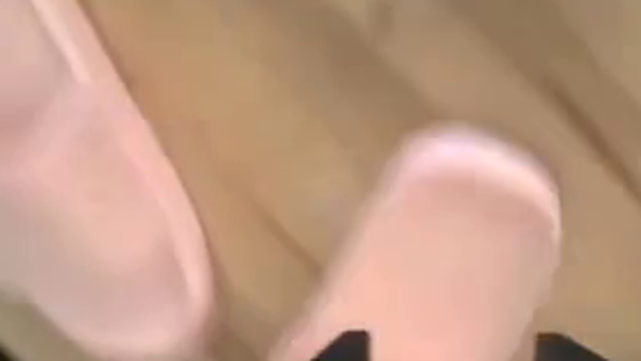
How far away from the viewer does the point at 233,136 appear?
32.9 centimetres

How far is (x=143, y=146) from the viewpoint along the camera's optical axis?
33.7 cm

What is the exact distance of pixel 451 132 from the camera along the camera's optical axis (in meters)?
0.299

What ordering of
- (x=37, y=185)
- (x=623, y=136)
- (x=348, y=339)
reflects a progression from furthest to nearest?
(x=37, y=185) → (x=623, y=136) → (x=348, y=339)

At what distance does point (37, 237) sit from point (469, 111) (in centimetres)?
20.7

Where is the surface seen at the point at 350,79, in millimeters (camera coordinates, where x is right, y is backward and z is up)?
(13, -302, 39)

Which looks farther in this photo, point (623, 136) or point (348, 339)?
point (623, 136)

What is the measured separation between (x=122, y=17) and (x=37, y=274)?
0.132 metres

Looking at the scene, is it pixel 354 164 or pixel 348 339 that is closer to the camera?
pixel 348 339

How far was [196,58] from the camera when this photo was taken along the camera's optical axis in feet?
1.050

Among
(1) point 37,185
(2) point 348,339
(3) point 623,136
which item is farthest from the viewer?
(1) point 37,185

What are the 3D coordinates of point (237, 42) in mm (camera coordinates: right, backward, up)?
(-32, -312, 55)

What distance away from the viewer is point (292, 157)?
0.326 m

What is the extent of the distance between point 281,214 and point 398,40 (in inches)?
3.91

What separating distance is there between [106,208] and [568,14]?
211 mm

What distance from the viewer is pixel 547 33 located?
0.896 feet

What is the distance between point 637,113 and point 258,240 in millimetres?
174

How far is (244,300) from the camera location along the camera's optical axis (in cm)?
36.6

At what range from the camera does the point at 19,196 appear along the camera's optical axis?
0.356 metres

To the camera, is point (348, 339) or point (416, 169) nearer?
point (348, 339)

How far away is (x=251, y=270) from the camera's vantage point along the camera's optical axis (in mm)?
356

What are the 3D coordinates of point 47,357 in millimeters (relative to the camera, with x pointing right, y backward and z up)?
(-147, -418, -96)

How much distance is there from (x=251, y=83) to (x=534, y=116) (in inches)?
4.52
